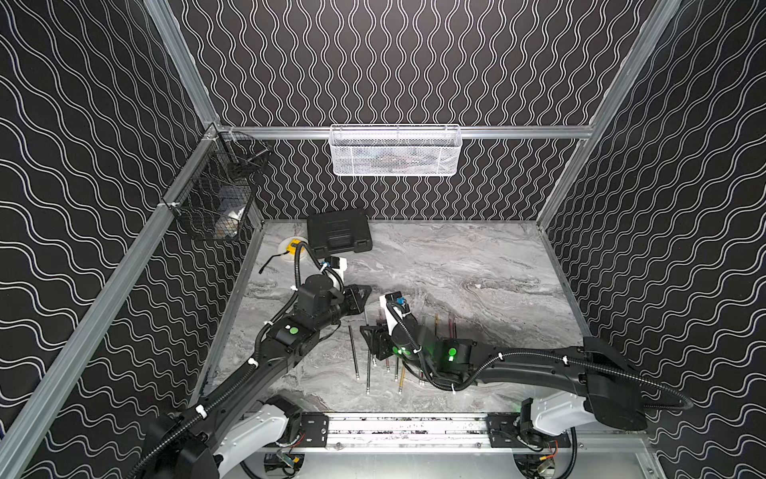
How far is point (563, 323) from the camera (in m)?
0.95
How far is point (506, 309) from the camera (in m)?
0.99
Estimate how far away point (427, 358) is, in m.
0.56
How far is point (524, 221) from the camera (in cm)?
127.2
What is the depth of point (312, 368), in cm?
86.3
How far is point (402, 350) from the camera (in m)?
0.55
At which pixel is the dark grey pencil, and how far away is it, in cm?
(353, 349), 89.1 cm
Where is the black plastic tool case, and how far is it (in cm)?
(345, 230), 114.1 cm
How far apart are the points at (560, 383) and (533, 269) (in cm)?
70.6
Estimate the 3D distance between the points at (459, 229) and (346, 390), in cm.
73.9
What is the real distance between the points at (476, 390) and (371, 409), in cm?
29.3
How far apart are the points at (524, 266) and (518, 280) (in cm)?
7.0
